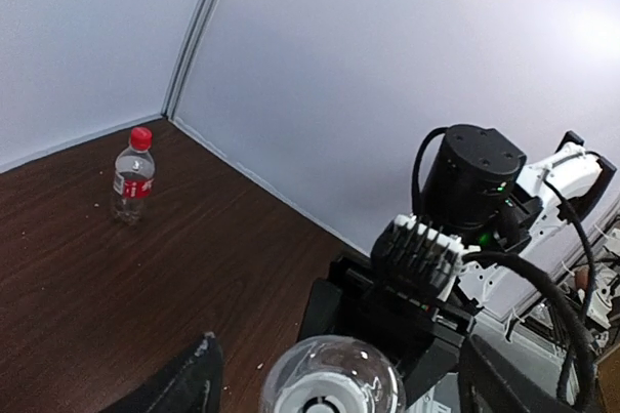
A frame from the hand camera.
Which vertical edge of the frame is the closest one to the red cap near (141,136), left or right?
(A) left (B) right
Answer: (A)
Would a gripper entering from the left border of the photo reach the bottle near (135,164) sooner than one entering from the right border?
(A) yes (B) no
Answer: (A)
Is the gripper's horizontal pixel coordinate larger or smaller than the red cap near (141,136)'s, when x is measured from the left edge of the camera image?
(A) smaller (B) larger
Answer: (B)
